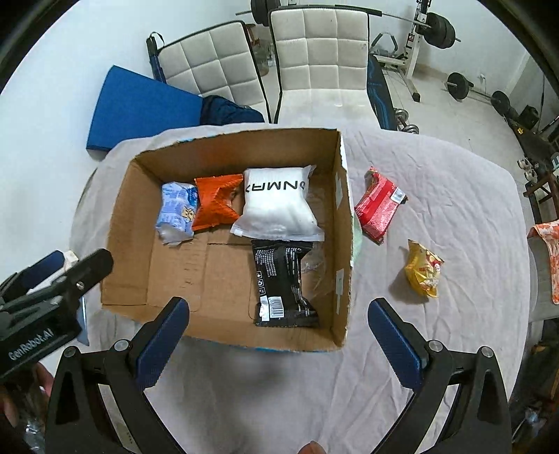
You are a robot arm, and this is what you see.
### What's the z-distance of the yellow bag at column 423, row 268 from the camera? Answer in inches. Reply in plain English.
The camera is 9.6 inches from the yellow bag at column 423, row 268.

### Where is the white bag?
in the cardboard box

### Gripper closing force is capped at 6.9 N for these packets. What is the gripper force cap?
The gripper closing force is capped at 6.9 N.

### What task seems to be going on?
Snack packets seem to be getting packed into or taken out of a cardboard box.

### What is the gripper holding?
nothing

